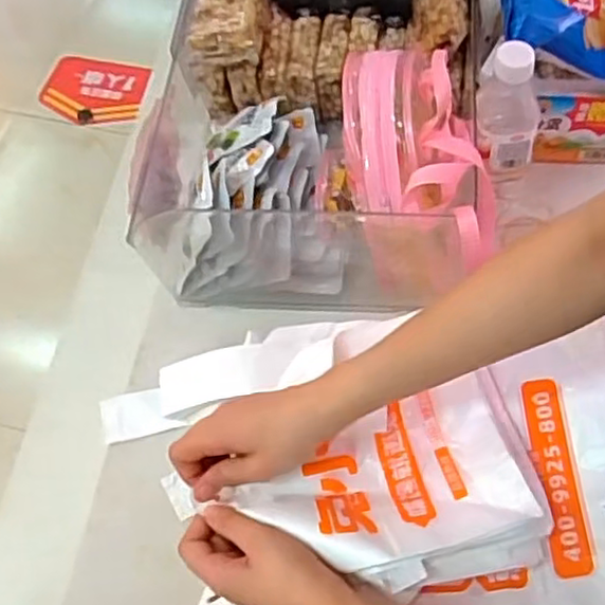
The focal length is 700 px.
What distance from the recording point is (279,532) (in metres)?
0.461

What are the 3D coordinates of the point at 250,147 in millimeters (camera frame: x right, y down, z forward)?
(-42, -137, 666)

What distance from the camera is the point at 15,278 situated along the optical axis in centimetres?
163.1

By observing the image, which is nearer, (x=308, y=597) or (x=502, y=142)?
(x=308, y=597)

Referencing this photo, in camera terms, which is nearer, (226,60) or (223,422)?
(223,422)

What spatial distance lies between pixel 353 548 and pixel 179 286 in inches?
12.34

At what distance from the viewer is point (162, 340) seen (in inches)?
26.85

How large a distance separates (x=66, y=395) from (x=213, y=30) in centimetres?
44.6

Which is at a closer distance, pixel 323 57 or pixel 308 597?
pixel 308 597

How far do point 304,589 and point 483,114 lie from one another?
0.432 metres

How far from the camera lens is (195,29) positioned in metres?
0.712

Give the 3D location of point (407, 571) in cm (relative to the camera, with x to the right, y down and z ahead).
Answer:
(7.0, 17.9, 44.7)

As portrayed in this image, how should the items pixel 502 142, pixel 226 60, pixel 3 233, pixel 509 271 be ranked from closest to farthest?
pixel 509 271, pixel 502 142, pixel 226 60, pixel 3 233

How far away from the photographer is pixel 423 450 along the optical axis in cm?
50.7

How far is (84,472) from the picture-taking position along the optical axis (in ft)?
2.711

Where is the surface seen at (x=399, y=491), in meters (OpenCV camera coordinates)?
(0.071, 0.137, 0.496)

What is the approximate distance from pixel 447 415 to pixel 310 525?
13.1cm

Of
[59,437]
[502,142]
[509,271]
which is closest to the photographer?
[509,271]

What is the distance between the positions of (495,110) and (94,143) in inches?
52.15

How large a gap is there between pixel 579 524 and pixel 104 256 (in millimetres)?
681

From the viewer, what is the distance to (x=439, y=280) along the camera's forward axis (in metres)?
0.632

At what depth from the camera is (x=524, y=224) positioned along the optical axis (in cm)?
67.9

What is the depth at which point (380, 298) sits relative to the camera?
25.37 inches
